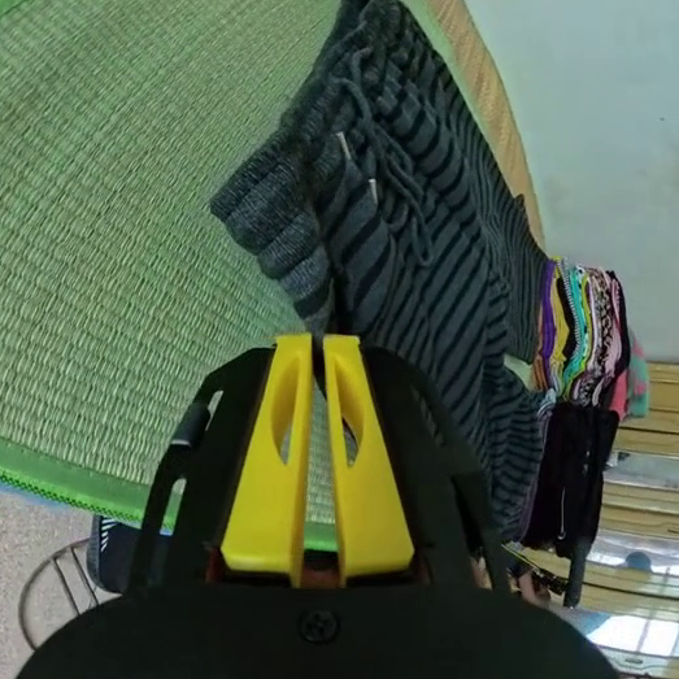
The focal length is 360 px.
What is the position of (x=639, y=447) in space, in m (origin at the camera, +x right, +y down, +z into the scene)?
(1.528, 0.526, 1.440)

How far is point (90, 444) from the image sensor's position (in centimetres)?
18.2

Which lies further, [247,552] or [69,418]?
[69,418]

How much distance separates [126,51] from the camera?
0.172m

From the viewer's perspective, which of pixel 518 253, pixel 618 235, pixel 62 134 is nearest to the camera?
pixel 62 134

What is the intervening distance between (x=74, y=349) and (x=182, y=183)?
0.420ft

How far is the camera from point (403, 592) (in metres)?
0.050

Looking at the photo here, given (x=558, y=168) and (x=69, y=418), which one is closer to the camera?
(x=69, y=418)

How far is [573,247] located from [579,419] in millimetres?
617

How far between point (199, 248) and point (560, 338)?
1.176 metres

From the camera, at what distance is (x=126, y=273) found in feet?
0.647

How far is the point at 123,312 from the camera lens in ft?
0.648

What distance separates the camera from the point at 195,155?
0.738ft

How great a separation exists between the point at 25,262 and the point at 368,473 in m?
0.201

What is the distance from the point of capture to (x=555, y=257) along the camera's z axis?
122.6cm

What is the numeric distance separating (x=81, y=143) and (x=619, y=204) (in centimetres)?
131.4

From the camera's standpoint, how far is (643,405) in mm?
1244

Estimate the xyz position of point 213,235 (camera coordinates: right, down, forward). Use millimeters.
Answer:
(-88, -73, 242)

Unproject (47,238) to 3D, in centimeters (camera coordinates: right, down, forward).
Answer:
(-16.0, -5.7, 15.8)

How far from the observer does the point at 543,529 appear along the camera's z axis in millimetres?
952

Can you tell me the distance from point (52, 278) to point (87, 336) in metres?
0.040

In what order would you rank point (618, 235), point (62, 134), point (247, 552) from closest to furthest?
point (247, 552) < point (62, 134) < point (618, 235)

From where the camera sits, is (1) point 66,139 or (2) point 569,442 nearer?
(1) point 66,139
